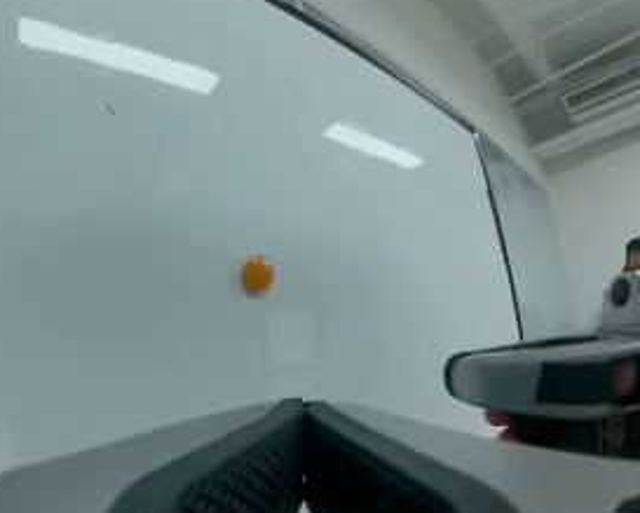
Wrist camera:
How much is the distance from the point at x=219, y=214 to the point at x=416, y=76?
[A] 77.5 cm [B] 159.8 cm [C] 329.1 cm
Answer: [B] 159.8 cm
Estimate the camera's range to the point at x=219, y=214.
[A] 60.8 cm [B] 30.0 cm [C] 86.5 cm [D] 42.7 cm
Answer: [B] 30.0 cm
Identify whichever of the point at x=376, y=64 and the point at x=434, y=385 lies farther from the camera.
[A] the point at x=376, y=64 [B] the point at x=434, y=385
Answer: [A] the point at x=376, y=64
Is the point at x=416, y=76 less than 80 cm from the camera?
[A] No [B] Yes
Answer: [A] No
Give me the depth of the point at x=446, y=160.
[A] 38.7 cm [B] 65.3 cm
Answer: [B] 65.3 cm
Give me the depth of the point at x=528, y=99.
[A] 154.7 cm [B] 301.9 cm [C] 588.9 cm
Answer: [B] 301.9 cm
